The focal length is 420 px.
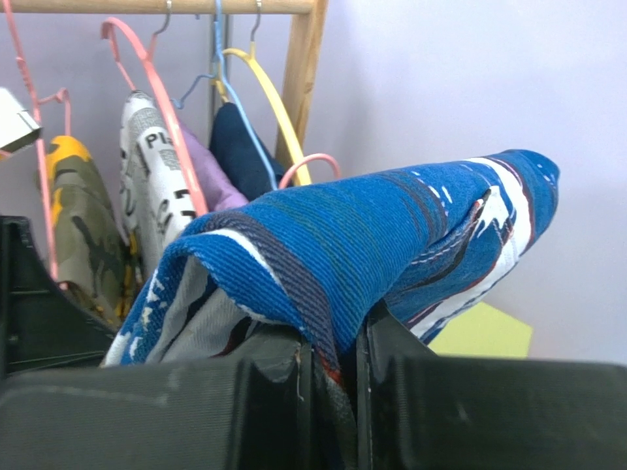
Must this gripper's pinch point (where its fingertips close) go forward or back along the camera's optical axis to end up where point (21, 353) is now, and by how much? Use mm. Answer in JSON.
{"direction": "forward", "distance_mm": 68}

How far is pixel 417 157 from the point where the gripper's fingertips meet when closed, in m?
0.640

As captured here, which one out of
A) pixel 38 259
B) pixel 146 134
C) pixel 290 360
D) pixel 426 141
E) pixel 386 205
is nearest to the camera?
pixel 290 360

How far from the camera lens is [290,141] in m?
0.425

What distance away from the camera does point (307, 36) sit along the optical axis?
1.697ft

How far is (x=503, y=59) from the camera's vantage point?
59.4cm

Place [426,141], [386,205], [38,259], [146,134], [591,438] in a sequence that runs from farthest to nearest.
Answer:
[426,141] → [146,134] → [38,259] → [386,205] → [591,438]

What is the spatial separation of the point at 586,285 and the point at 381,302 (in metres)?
0.731

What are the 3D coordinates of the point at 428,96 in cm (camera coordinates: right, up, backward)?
(19.0, 22.8, -67.9)

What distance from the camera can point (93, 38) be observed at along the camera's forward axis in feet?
2.045

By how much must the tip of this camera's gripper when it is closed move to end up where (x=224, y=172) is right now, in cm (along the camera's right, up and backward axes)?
(-12.0, 9.5, -38.9)

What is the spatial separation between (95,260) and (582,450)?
515mm

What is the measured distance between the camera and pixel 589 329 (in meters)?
0.717

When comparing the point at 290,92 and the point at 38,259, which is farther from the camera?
the point at 290,92

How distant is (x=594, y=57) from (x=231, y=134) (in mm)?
500

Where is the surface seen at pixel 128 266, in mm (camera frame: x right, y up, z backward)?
(-252, -43, -593)

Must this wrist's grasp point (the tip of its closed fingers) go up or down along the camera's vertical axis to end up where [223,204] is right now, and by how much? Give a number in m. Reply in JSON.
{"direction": "up", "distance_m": 0.051}

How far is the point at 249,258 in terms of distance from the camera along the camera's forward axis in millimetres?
91

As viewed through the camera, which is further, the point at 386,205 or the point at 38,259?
the point at 38,259

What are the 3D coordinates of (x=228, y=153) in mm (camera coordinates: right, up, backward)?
(-109, 106, -551)

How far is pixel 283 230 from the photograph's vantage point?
0.096 metres

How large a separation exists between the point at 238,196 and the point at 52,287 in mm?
268

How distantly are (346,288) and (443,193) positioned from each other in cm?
6.4

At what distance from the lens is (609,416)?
30 mm

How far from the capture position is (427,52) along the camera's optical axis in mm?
648

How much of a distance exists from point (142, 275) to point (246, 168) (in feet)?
0.731
